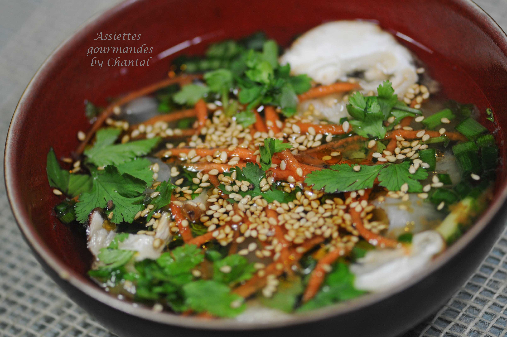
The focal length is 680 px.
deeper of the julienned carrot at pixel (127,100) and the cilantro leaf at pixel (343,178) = The julienned carrot.
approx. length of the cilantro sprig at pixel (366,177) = 3.7 centimetres.
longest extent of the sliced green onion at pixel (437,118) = 1.0 centimetres.
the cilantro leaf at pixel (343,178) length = 2.2 centimetres.
